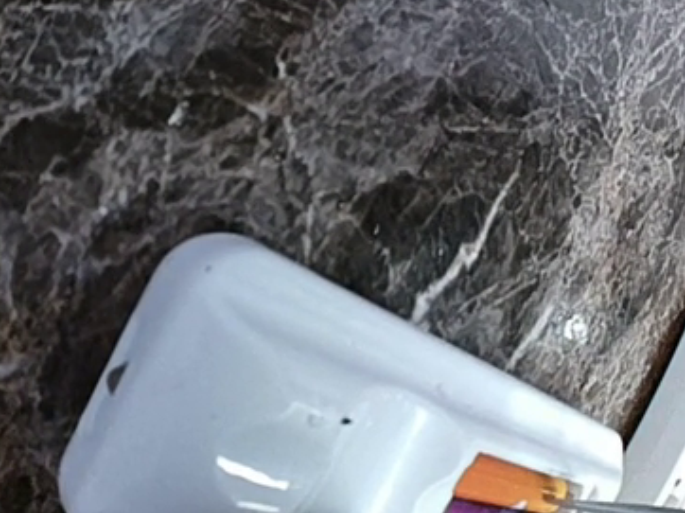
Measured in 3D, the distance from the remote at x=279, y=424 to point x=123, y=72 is 0.05 metres.
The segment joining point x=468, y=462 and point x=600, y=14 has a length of 0.10 metres.
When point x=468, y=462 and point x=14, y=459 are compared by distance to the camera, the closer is point x=14, y=459.
